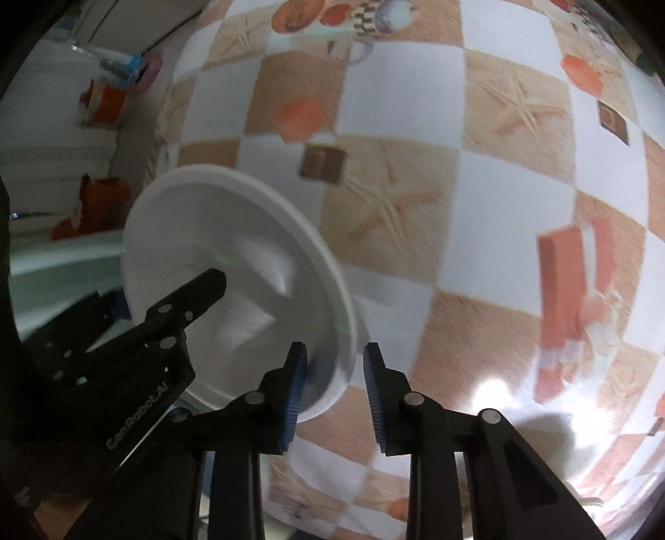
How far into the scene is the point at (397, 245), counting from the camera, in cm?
12 centimeters, roughly.
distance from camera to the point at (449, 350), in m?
The depth is 0.12 meters.
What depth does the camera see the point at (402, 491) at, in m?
Estimated at 0.15 meters.
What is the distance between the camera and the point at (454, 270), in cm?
11 centimeters from the camera.
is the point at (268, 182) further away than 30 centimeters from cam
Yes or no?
No
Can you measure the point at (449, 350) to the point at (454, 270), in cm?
Looks like 4 centimeters.
